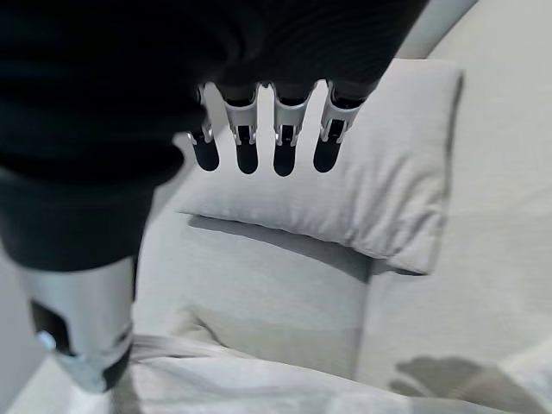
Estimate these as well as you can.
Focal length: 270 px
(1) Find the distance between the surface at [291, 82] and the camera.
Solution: around 0.077 meters
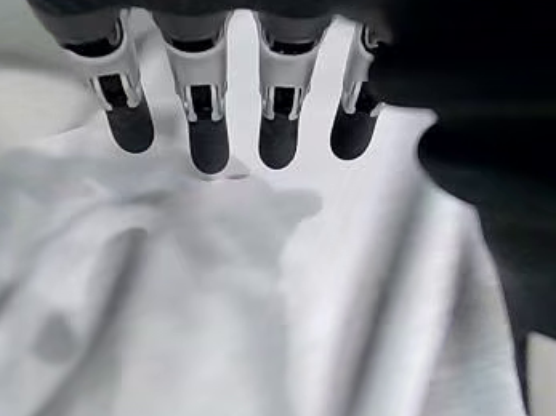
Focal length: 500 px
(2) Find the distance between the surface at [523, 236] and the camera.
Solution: around 0.063 meters
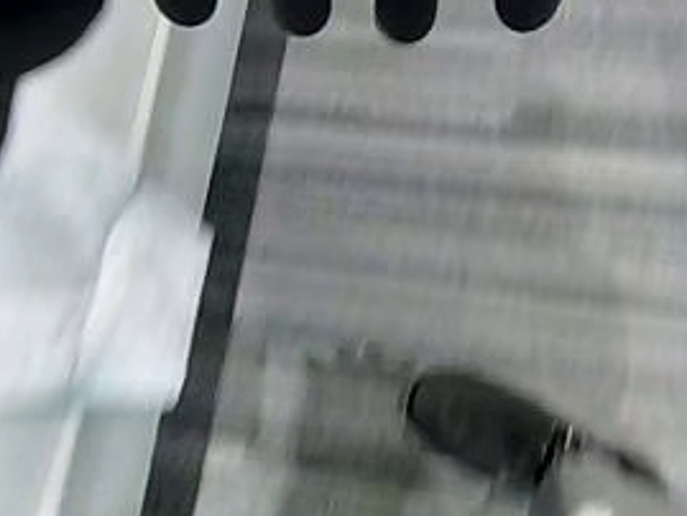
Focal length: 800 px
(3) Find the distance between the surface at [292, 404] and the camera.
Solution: around 0.658 meters
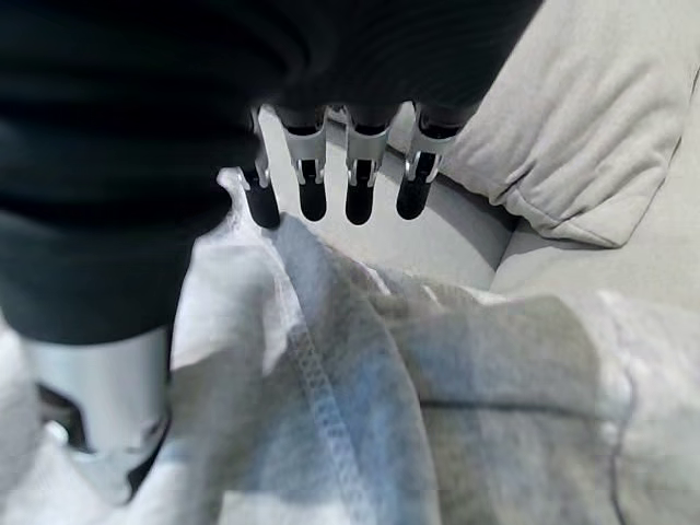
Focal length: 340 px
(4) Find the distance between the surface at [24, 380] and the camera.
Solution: around 0.108 meters
